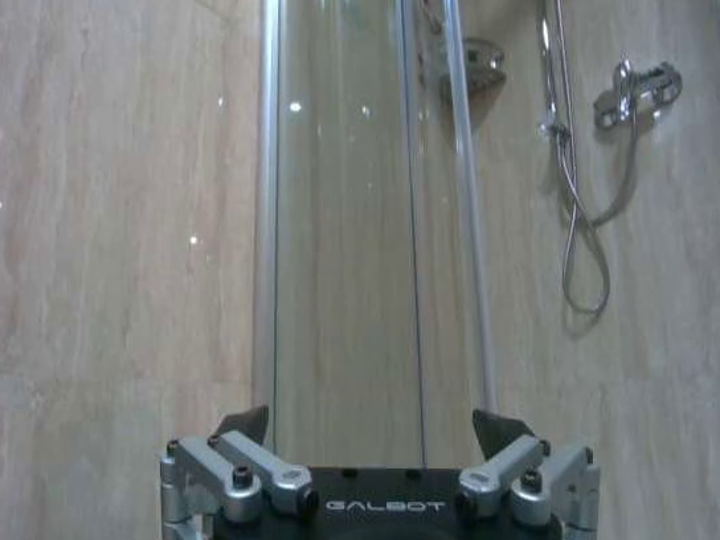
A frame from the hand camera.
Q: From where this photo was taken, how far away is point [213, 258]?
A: Roughly 83.9 cm.
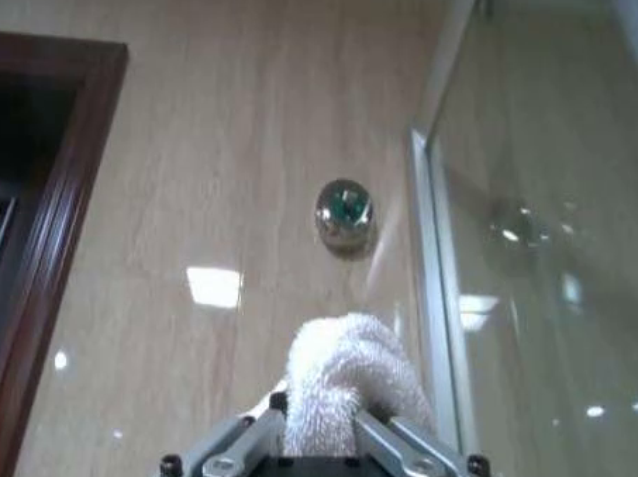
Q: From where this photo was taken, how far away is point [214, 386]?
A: Roughly 59.4 cm.
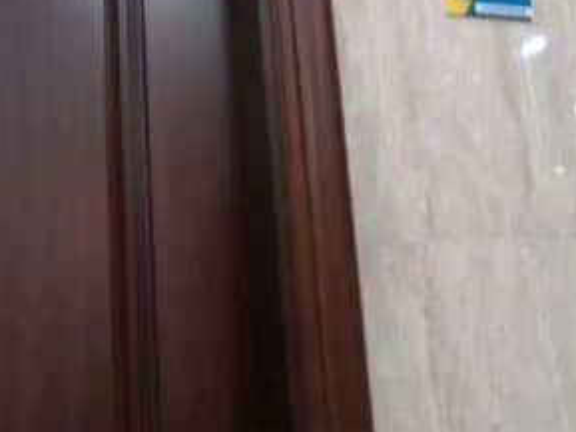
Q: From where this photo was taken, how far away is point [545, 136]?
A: Roughly 79.9 cm.
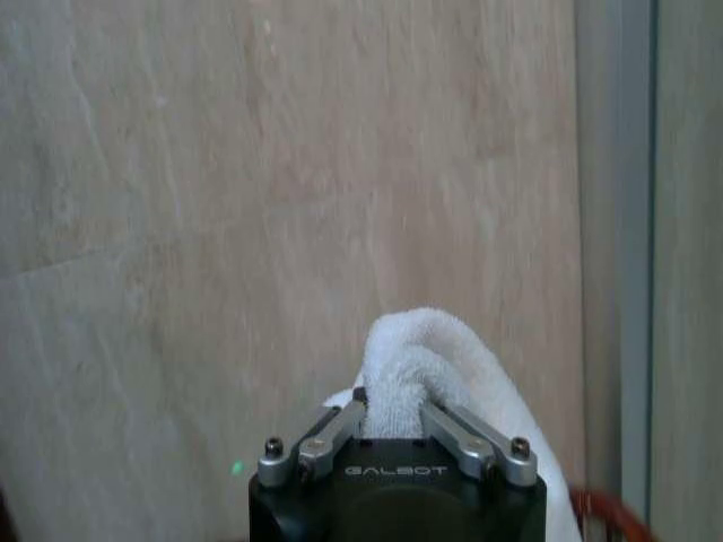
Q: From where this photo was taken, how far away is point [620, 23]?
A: Roughly 25.1 cm.
